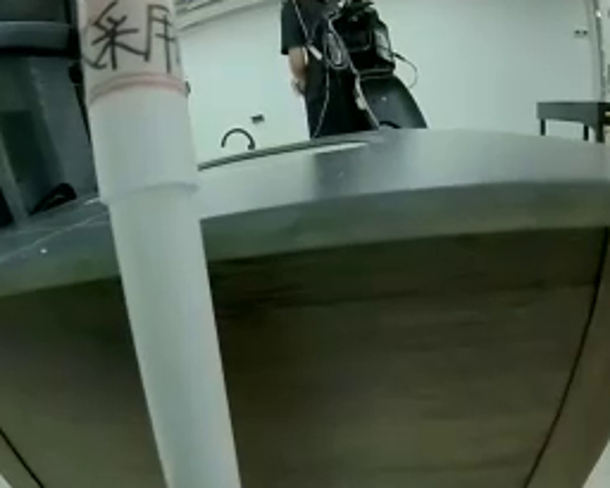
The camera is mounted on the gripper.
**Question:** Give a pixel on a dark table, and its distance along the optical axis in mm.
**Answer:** [418, 210], 81 millimeters

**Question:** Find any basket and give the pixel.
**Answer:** I can't see the basket here.

